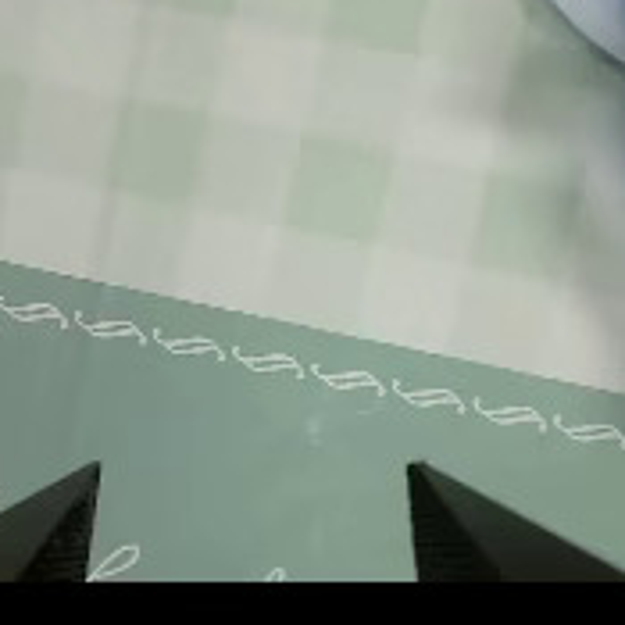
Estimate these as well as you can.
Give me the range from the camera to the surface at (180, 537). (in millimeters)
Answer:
Around 359 millimeters.
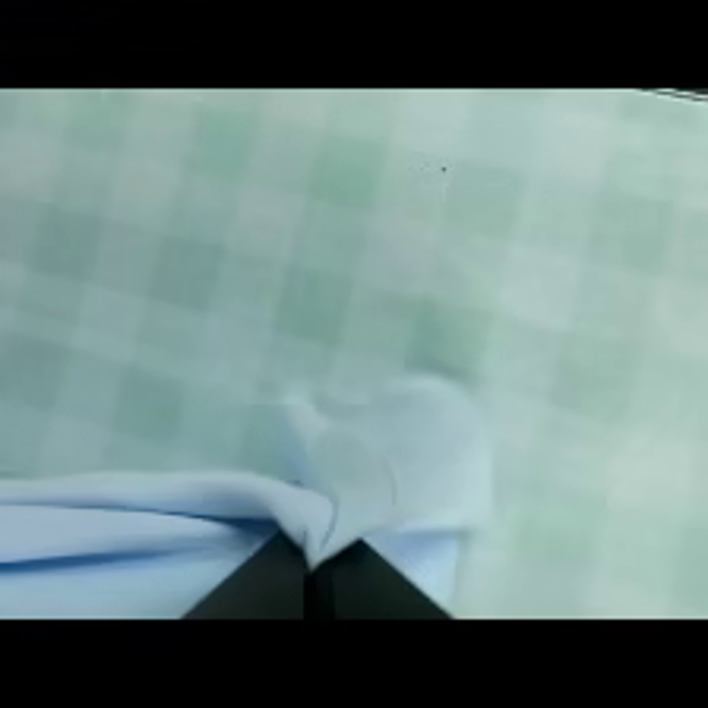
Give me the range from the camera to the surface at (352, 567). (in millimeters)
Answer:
Around 156 millimeters.
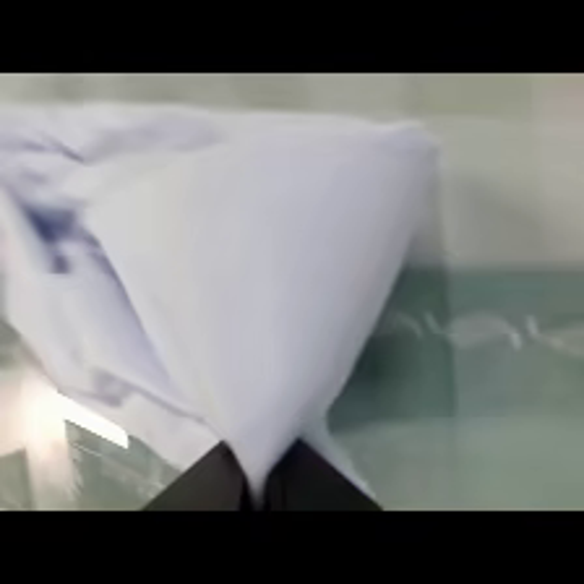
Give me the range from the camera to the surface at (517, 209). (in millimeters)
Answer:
Around 170 millimeters.
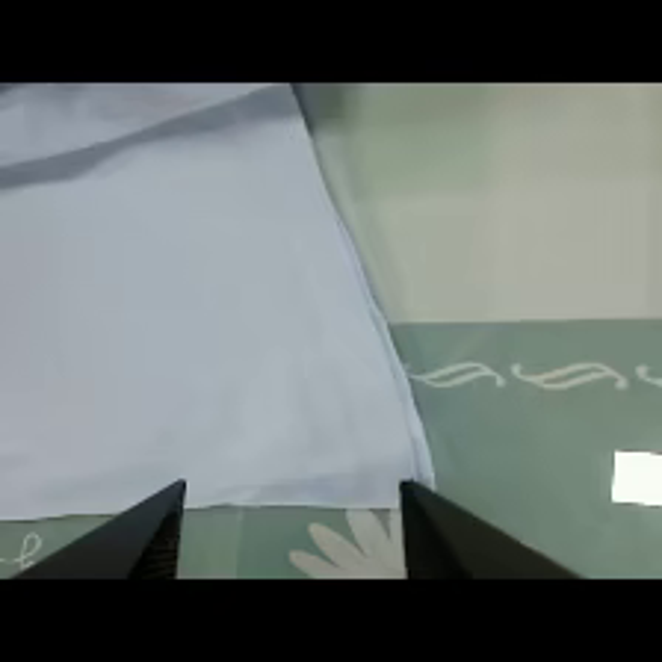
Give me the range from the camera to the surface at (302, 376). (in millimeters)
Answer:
Around 252 millimeters.
